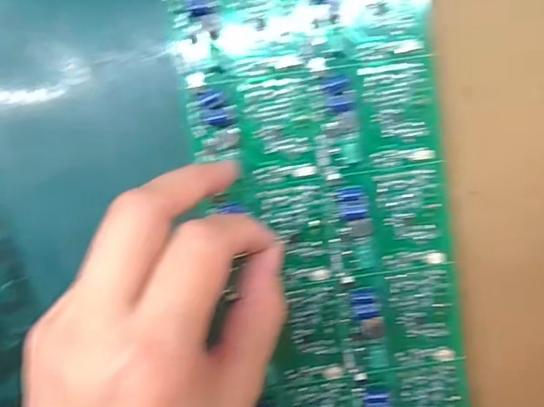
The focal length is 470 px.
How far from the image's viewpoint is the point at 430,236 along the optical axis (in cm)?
20.4

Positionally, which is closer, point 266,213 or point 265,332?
point 265,332

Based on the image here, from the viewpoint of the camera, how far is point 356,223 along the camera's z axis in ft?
0.672

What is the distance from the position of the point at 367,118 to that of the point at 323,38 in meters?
0.038

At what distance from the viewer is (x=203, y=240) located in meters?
0.150

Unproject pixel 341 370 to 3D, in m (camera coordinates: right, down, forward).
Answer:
(0.032, 0.076, 0.209)

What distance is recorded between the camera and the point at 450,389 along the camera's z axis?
211 mm

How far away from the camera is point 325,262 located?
8.10 inches

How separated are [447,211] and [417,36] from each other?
76 millimetres

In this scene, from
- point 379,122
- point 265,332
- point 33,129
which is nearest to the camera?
point 265,332

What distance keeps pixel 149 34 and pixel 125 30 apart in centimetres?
1.1

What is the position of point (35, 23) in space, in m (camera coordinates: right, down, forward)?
(-0.102, -0.078, 0.218)

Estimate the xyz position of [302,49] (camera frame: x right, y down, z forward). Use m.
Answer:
(0.013, -0.065, 0.199)

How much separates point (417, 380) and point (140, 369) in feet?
0.448

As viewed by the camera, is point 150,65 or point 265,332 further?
point 150,65

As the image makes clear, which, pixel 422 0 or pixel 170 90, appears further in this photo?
pixel 170 90

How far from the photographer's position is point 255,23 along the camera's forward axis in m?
0.199

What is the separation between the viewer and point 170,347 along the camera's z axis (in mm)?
132

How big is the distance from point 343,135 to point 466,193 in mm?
68

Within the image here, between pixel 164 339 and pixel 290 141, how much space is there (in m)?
0.103

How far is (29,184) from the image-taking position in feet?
0.740

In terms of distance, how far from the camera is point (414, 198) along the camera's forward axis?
204 mm

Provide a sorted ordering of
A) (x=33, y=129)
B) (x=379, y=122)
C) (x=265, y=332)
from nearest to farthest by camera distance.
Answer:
1. (x=265, y=332)
2. (x=379, y=122)
3. (x=33, y=129)
